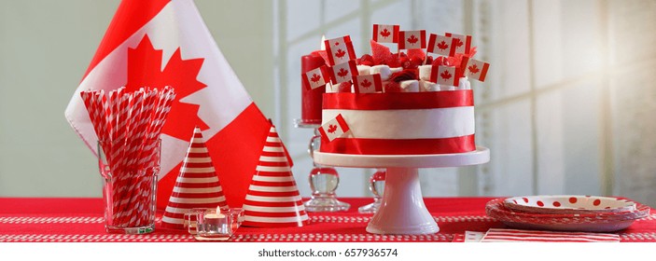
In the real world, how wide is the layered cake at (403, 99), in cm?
24.0cm.

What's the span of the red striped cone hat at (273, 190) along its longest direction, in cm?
14.5cm.

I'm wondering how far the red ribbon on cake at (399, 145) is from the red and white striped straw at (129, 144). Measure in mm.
373mm.

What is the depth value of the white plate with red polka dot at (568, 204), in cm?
193.4cm.

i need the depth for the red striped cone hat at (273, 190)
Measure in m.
1.836m.

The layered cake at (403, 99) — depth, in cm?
174.7cm.

